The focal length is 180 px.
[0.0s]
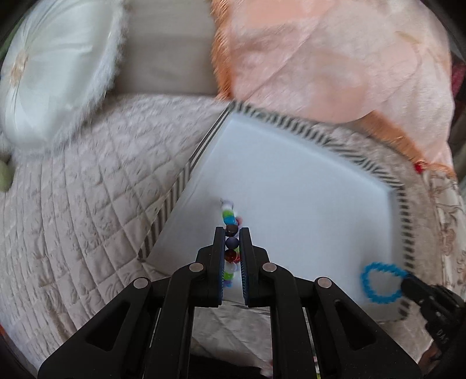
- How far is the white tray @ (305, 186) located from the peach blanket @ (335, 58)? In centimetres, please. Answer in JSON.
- {"result_cm": 23.1}
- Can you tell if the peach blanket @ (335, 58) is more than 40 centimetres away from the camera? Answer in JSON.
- {"result": false}
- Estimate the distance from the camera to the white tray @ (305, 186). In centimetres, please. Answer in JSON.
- {"result_cm": 21.5}
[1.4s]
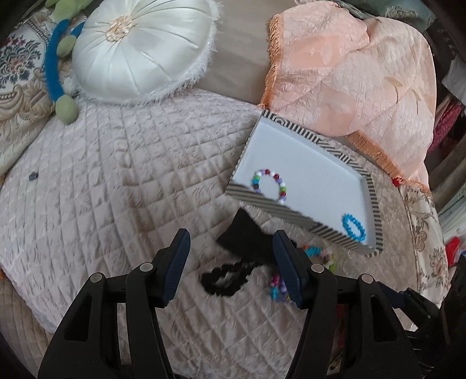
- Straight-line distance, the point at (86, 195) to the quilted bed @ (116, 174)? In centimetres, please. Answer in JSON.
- {"result_cm": 5.9}
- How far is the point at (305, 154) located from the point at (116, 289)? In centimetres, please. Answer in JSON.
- {"result_cm": 41.0}
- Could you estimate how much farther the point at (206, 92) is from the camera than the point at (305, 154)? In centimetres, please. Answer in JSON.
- {"result_cm": 8.4}
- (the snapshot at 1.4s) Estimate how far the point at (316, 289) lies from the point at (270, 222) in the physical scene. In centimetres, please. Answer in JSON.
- {"result_cm": 20.1}
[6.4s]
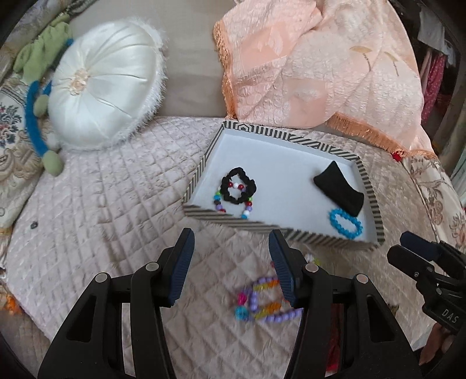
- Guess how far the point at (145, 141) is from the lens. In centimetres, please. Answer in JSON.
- {"result_cm": 38.4}
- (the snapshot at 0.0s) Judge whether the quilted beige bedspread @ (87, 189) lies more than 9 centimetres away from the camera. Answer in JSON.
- {"result": true}
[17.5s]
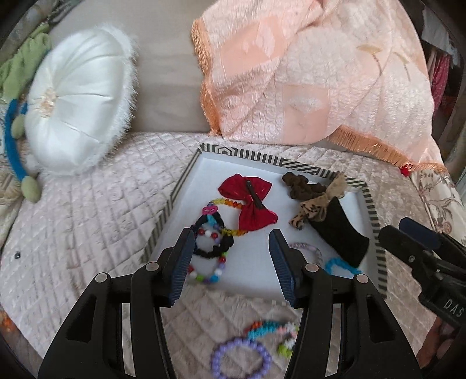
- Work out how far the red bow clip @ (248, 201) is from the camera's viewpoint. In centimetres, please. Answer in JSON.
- {"result_cm": 26.5}
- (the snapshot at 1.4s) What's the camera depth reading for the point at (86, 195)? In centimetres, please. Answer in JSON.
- {"result_cm": 20.3}
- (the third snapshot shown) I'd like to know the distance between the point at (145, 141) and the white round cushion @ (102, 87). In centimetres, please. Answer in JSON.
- {"result_cm": 17.8}
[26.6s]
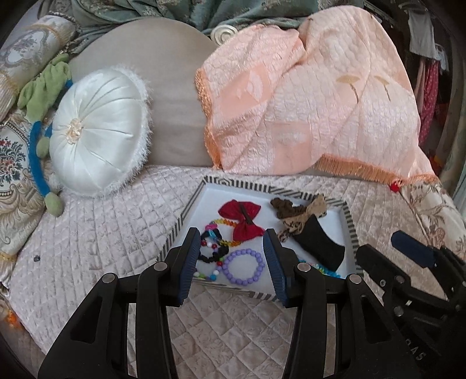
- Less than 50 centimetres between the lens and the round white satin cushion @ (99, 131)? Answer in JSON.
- {"result": true}
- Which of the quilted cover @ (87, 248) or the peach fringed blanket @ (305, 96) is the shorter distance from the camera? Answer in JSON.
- {"result": "quilted cover"}
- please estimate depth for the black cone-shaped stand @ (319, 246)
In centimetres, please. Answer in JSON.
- {"result_cm": 27.2}
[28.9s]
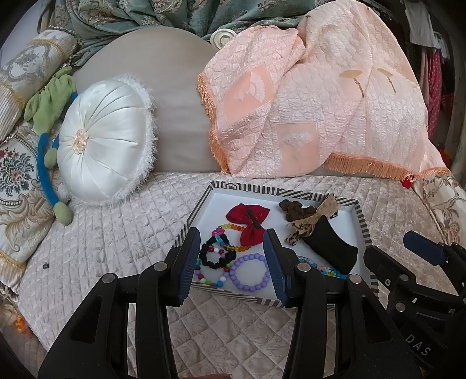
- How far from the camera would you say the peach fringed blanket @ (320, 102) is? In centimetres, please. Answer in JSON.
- {"result_cm": 36.2}
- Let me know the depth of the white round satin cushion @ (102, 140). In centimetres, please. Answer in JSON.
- {"result_cm": 35.3}
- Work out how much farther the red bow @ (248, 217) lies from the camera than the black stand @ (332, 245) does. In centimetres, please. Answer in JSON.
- {"result_cm": 8.4}
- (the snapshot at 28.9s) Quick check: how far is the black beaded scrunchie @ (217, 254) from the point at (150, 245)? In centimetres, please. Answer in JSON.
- {"result_cm": 13.7}
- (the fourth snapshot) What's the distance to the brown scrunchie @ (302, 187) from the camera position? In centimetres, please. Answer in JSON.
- {"result_cm": 28.2}
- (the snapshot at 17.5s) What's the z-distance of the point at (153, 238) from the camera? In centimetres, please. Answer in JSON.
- {"result_cm": 20.4}
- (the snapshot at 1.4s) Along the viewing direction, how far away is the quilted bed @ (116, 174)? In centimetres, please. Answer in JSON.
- {"result_cm": 23.4}
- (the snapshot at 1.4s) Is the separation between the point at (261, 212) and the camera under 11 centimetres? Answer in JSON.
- {"result": false}
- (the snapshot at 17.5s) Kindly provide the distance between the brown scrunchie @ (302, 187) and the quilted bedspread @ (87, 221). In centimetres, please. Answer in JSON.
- {"result_cm": 37.5}
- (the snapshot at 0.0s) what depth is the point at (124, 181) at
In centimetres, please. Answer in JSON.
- {"result_cm": 19.3}
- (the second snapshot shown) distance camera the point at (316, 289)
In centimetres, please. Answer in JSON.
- {"result_cm": 6.3}
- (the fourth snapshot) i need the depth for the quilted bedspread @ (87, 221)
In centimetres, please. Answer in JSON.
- {"result_cm": 23.8}
